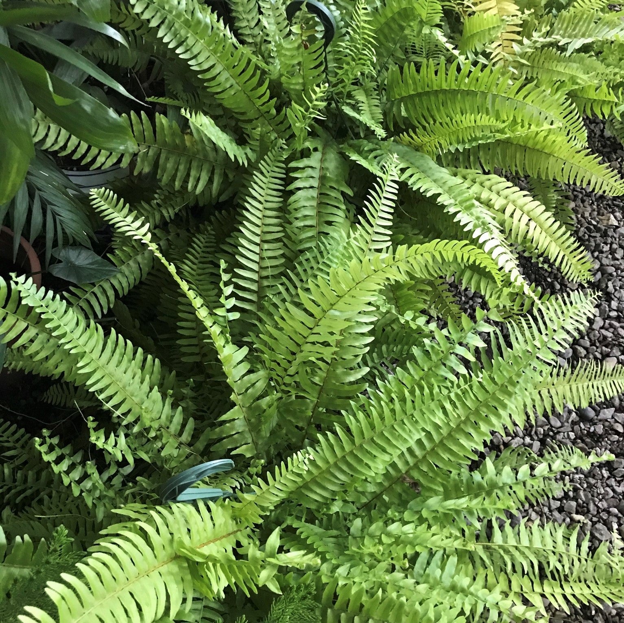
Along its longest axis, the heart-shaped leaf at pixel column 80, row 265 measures 11.6 cm.
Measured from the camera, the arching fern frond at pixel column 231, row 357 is 89.9 cm away.
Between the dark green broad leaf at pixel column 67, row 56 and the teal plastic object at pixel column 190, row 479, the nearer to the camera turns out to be the teal plastic object.
